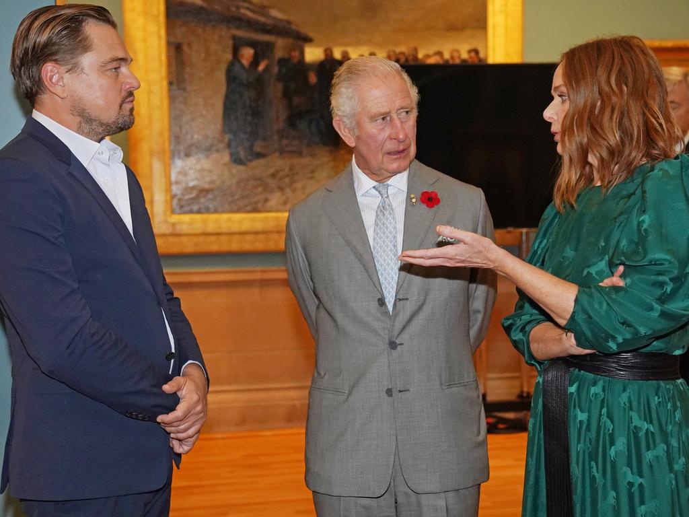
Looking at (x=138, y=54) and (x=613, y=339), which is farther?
(x=138, y=54)

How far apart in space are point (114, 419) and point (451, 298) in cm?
112

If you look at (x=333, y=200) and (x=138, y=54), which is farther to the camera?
(x=138, y=54)

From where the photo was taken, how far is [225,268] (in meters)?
6.14

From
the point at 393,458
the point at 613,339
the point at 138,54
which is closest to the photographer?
the point at 613,339

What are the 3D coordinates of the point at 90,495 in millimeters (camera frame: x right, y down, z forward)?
(-641, 599, 2006)

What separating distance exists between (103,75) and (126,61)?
124 millimetres

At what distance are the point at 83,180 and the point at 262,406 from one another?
4387mm

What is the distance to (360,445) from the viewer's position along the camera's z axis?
2.50 m

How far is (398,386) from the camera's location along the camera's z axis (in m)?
2.52

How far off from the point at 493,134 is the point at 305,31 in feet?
5.87

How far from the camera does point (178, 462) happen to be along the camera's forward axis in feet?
7.60

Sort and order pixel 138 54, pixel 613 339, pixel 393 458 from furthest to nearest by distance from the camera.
pixel 138 54 > pixel 393 458 > pixel 613 339

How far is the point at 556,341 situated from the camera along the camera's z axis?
220cm

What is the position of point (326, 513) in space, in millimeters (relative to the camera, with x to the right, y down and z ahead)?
(-57, 818, 2553)

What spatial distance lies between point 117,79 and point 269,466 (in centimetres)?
367

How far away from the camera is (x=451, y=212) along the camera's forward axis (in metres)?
2.65

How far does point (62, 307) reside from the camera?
192cm

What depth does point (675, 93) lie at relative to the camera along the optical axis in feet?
15.0

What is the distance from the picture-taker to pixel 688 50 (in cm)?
631

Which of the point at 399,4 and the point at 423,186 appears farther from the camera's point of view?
the point at 399,4

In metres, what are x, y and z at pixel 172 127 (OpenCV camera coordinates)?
(-1.30, -0.99, 6.00)

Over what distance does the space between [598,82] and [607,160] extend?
0.70 feet
